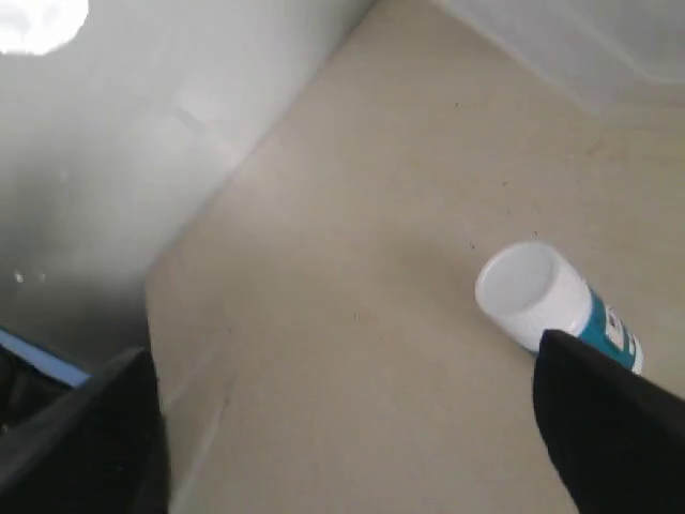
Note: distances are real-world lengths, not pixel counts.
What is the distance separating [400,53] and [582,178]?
1.396 feet

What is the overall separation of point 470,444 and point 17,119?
2.498ft

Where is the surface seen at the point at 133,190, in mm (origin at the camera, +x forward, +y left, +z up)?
(839, 329, 72)

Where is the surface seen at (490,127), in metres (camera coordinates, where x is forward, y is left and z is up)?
(0.414, -0.117, 0.084)

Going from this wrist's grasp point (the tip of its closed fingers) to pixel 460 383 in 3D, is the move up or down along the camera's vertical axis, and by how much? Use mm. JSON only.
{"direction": "down", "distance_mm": 45}

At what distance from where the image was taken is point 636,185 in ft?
0.917

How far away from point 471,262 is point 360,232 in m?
0.140

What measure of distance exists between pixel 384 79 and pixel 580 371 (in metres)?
0.596

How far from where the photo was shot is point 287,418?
0.359 metres

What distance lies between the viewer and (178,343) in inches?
22.70

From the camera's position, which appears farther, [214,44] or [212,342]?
[214,44]

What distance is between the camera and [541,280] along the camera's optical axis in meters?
0.192

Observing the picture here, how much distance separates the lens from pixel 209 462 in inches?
15.41

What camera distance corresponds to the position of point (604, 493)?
0.294 ft

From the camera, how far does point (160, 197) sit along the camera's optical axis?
2.818 feet

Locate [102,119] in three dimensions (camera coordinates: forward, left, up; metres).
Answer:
(0.785, 0.352, 0.171)

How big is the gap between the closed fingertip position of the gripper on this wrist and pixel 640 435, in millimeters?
60

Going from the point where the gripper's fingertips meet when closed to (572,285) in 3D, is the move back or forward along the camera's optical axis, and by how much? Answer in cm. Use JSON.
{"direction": "forward", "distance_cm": 7.5}

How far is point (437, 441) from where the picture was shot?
0.262m

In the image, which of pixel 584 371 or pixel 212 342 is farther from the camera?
pixel 212 342

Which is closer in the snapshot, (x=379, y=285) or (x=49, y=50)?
(x=379, y=285)

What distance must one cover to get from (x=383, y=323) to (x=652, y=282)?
0.533 ft

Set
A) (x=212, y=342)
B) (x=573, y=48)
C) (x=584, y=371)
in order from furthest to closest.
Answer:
1. (x=212, y=342)
2. (x=573, y=48)
3. (x=584, y=371)

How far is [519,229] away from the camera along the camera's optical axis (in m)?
0.319

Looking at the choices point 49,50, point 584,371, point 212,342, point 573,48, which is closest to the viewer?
point 584,371

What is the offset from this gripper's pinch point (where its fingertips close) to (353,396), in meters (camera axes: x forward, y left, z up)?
(0.206, -0.008, -0.067)

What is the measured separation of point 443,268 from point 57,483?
282 mm
